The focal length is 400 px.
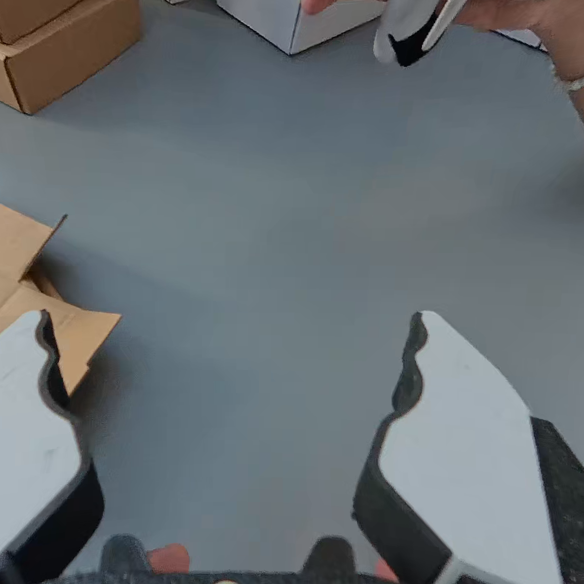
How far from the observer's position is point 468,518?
64mm

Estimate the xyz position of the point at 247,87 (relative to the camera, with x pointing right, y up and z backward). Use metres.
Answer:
(-0.046, 0.180, -0.381)

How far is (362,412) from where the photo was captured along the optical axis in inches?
9.27

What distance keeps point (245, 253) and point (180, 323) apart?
71 millimetres

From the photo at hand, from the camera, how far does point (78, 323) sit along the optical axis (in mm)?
198

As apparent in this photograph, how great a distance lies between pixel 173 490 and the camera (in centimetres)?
18.4

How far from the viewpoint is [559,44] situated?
29.5 cm

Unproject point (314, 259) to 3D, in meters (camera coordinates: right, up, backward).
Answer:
(0.012, 0.020, -0.290)

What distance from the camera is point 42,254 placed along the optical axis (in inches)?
9.34

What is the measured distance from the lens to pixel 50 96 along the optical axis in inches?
12.22

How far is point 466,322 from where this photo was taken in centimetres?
29.2

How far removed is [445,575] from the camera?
59 mm

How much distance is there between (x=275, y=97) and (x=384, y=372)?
0.874ft

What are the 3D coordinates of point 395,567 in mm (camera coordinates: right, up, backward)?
(17, -48, -68)
